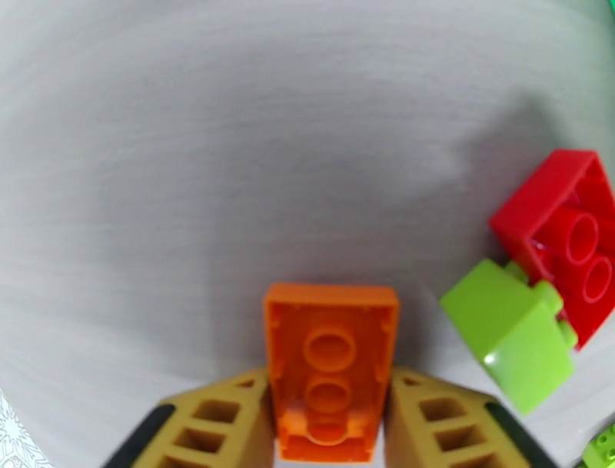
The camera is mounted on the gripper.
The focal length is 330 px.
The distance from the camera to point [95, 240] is 88 millimeters.
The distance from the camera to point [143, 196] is 84 millimeters.
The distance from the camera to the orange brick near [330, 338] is 74 millimeters.
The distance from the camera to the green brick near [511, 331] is 54 millimeters.
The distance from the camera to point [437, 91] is 75 millimeters.
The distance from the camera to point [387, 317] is 71 millimeters.
